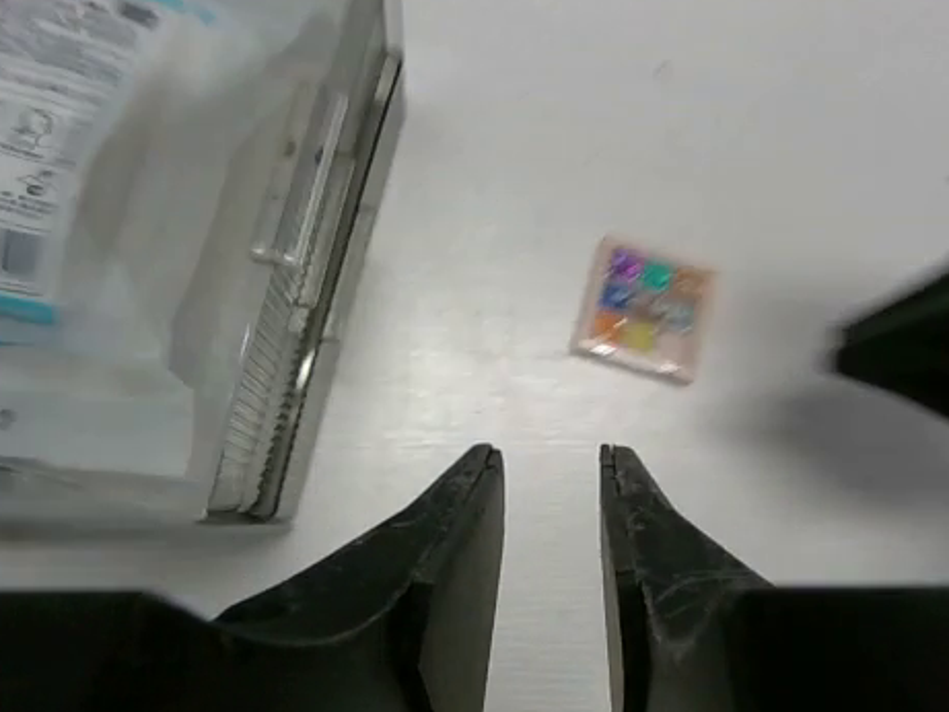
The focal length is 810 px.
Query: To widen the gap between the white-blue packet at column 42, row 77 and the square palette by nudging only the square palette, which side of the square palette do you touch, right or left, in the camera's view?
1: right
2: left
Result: 2: left
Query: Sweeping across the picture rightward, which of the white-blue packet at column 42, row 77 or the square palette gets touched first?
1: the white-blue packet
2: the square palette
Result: 1: the white-blue packet
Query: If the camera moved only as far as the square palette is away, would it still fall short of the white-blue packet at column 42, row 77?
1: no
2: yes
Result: 1: no
